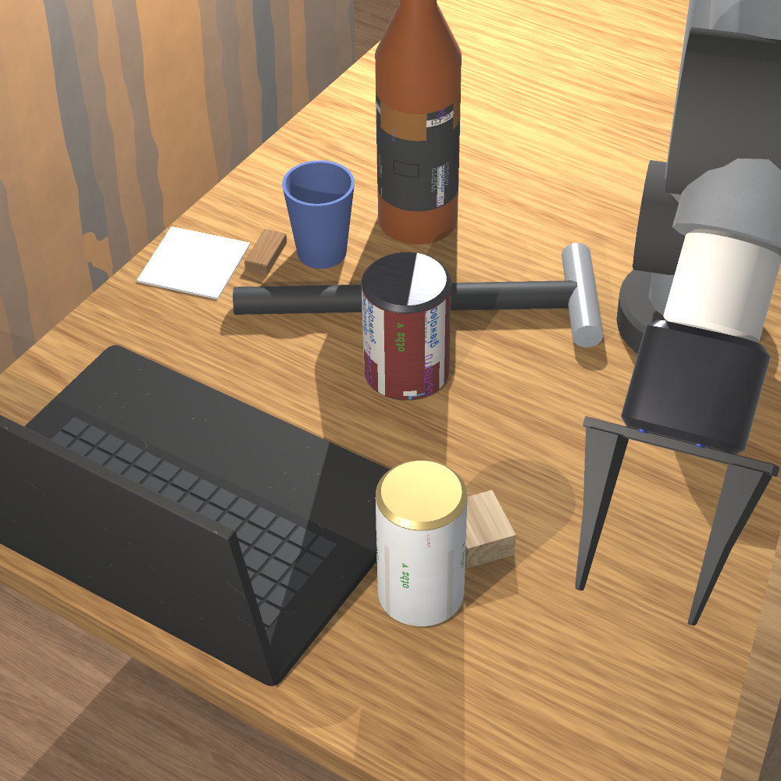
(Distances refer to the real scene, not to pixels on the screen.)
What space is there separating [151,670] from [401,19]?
944 millimetres

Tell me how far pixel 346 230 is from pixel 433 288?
19.2cm

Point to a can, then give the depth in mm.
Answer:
(421,542), 1191 mm

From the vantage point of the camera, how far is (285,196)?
1.51m

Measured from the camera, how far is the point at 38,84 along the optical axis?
6.027 ft

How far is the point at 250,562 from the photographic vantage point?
129.6cm

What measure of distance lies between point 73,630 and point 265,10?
0.83 metres

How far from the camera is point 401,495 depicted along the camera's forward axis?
3.931 feet

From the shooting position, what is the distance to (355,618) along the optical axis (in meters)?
1.27

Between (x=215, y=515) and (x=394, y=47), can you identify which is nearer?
(x=215, y=515)

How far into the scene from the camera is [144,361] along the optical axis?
145.3cm

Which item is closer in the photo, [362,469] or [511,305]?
[362,469]

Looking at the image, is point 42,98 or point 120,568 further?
point 42,98

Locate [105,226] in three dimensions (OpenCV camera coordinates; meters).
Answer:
(-0.348, -0.200, 2.051)

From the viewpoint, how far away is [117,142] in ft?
6.57

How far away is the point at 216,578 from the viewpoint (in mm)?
1124

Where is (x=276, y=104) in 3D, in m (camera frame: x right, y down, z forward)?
(-0.155, -0.389, 2.283)

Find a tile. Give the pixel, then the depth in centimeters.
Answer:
[194,262], 155.8 centimeters

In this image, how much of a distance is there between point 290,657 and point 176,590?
0.351 ft
